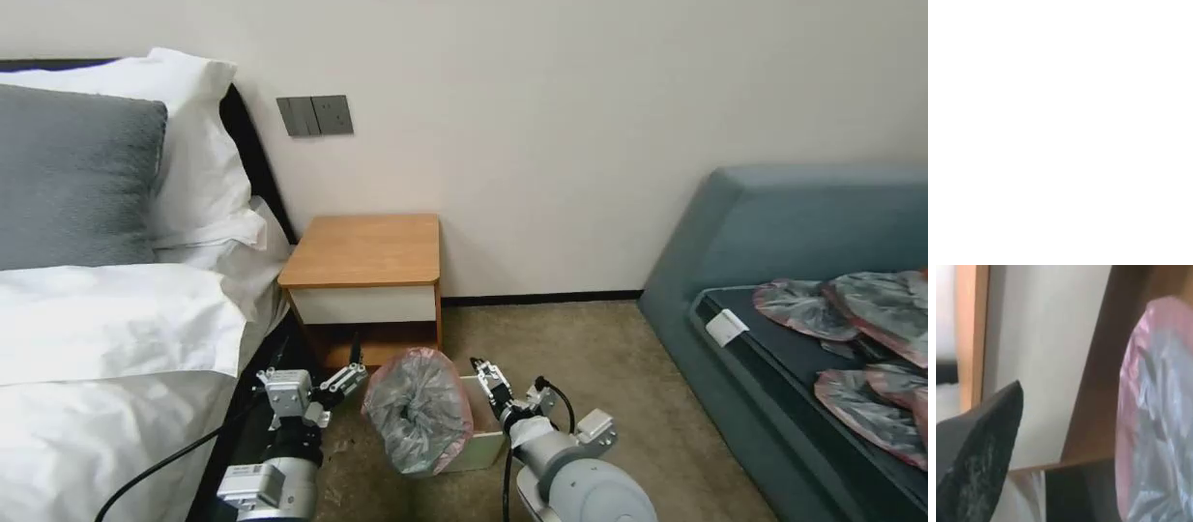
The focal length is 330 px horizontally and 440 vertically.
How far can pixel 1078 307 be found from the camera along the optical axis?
1.476 ft

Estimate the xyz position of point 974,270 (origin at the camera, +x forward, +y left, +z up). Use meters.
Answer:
(0.376, 0.095, 0.100)

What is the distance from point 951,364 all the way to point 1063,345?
1.557 ft

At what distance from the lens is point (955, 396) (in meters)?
0.816

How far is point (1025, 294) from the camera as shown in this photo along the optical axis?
41.8cm

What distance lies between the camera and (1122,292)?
79.3 cm

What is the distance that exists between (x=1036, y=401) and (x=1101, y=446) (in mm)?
218

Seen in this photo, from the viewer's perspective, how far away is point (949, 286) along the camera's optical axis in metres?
0.762

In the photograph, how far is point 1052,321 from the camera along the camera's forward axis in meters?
0.454

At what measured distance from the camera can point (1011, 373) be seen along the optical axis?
48.8cm

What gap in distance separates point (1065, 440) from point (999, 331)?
9.27 inches

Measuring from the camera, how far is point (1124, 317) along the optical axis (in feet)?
2.606

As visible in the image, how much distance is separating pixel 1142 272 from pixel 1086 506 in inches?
16.34

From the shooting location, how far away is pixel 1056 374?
0.515 meters

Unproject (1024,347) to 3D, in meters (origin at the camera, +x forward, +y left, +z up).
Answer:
(0.469, 0.052, 0.048)

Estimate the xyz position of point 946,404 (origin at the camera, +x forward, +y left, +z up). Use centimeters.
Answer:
(79.4, 25.6, -1.7)

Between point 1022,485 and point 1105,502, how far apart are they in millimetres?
186
